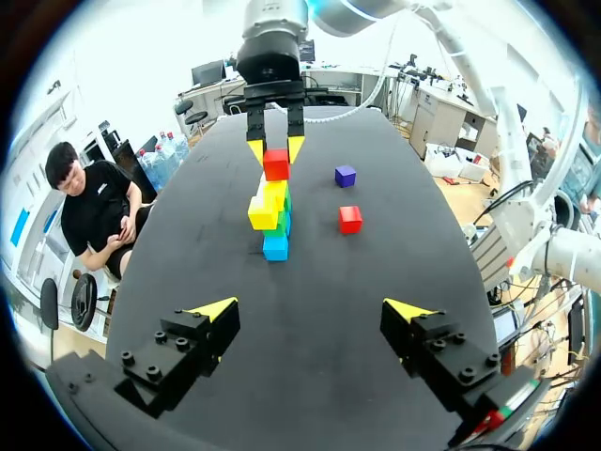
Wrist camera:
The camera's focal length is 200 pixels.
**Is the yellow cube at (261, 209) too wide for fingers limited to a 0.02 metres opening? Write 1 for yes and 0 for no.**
1

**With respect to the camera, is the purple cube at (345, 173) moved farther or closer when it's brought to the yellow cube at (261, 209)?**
closer

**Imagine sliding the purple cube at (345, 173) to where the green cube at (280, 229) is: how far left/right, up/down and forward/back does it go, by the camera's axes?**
0.106 metres to the left; 0.107 metres down; 0.097 metres back

